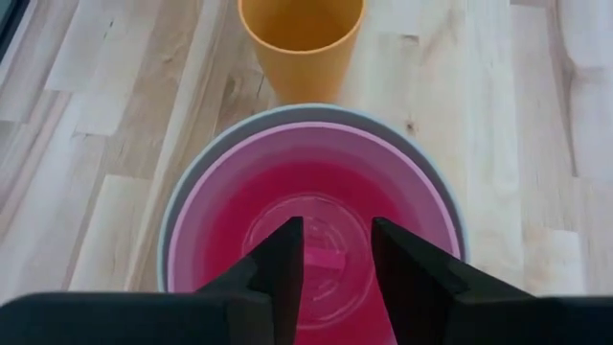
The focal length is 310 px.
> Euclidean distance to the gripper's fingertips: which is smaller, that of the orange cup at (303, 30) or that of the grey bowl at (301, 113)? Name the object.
grey bowl
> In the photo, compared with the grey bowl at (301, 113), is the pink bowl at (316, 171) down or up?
down
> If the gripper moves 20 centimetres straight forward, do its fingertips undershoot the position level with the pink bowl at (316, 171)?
no
